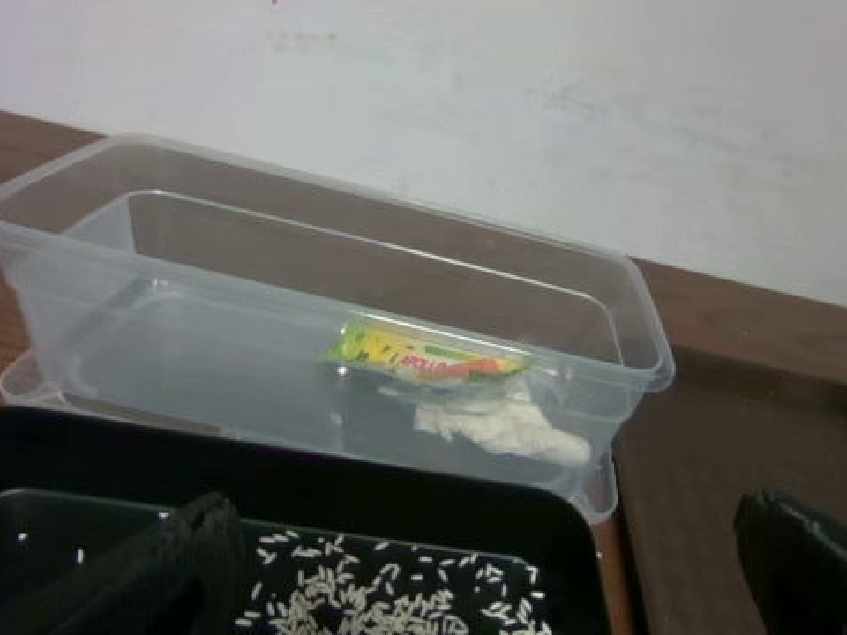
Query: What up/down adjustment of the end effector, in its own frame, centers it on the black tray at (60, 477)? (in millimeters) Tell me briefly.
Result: Move the gripper 96 mm down.
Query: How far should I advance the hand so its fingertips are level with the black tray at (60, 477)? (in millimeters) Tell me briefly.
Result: Looks like 118 mm.
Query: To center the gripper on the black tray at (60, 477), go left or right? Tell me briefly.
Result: Left, that's it.
